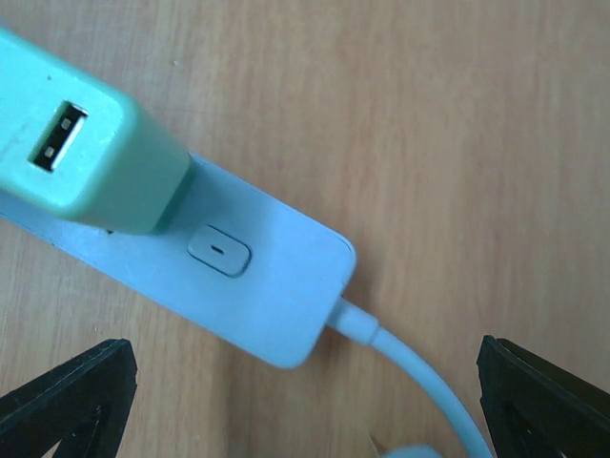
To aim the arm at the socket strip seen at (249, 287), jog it sixteen millimetres left and eight millimetres up.
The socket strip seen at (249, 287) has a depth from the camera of one hundred ten millimetres.
